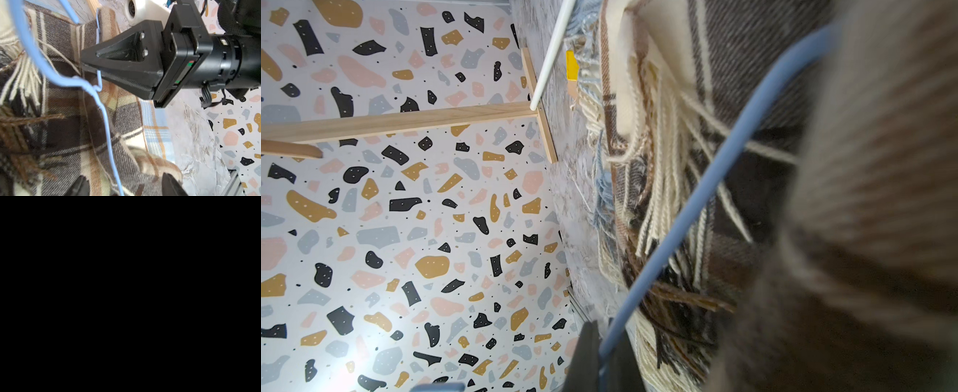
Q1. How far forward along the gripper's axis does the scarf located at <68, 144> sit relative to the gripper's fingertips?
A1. 8.0 cm

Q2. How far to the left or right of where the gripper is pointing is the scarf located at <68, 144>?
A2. 7.6 cm to the left

